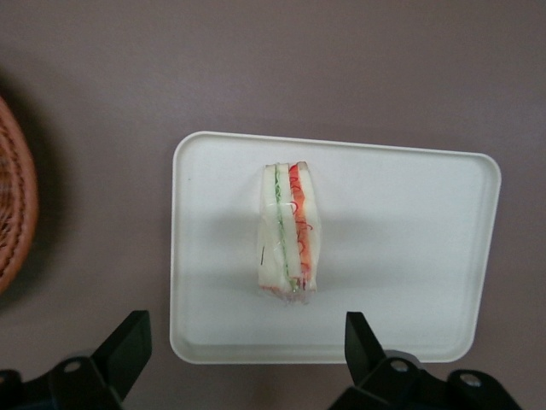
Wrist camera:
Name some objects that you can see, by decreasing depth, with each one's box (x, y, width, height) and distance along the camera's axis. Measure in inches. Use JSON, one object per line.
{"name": "white rectangular tray", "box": [171, 132, 330, 231], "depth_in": 15.6}
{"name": "wrapped sandwich", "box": [258, 161, 63, 141], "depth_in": 12.5}
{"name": "brown wicker basket", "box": [0, 97, 38, 197], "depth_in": 11.3}

